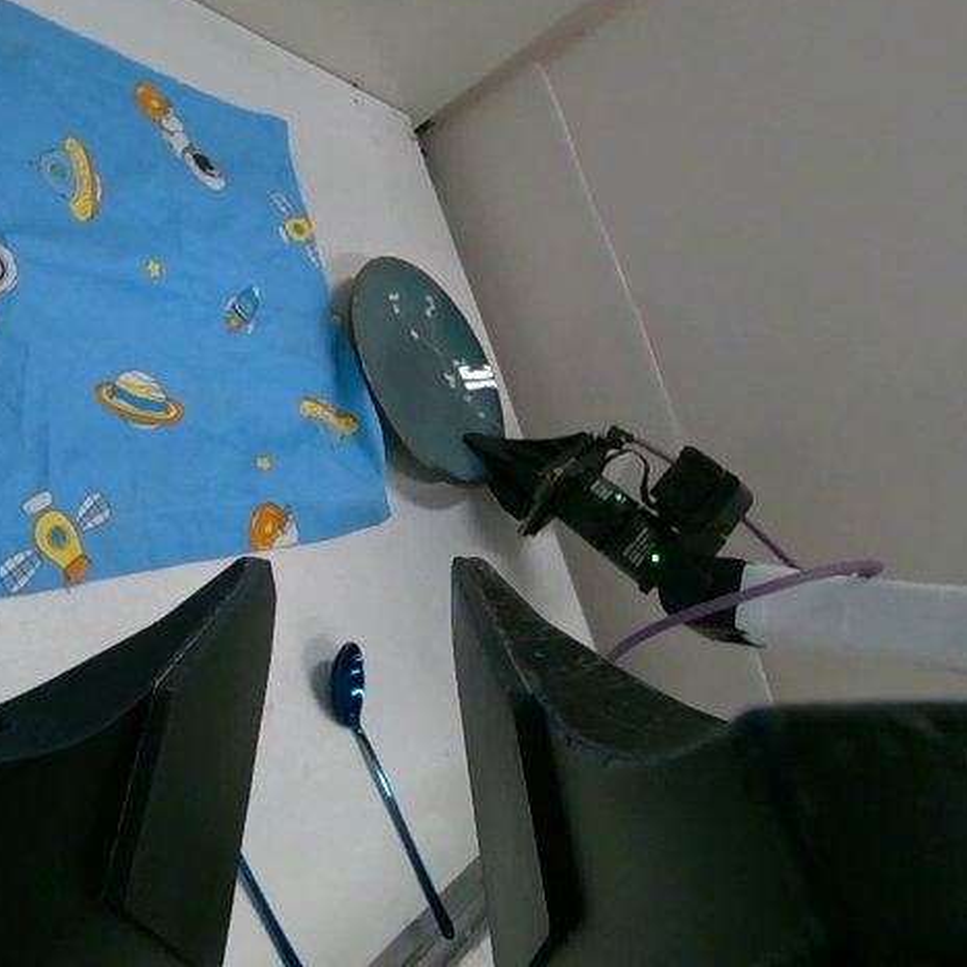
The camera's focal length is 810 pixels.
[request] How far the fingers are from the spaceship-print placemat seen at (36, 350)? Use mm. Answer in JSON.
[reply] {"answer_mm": 334}
